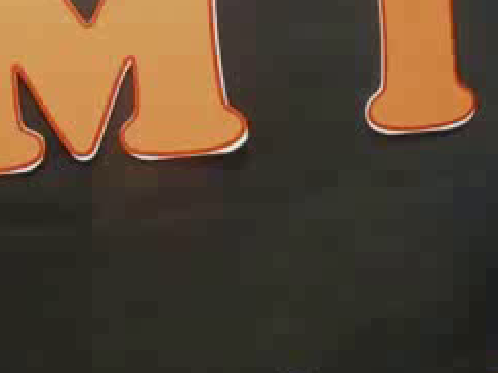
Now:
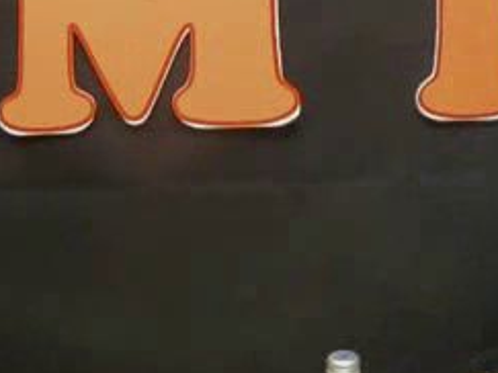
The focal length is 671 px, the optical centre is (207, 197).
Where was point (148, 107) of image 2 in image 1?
[96, 142]
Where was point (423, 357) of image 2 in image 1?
[387, 372]
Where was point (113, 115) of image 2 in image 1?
[62, 152]
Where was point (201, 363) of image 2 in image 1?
out of view
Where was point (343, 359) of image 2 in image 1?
out of view
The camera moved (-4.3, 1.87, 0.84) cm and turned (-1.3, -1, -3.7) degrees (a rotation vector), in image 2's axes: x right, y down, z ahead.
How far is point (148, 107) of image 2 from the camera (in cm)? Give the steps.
Same point in image 1: (96, 142)
Lens distortion: too large to triangulate
Estimated depth ≈ 77.6 cm
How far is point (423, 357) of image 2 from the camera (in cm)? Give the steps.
Same point in image 1: (387, 372)
Lens distortion: too large to triangulate
Estimated depth ≈ 86.9 cm
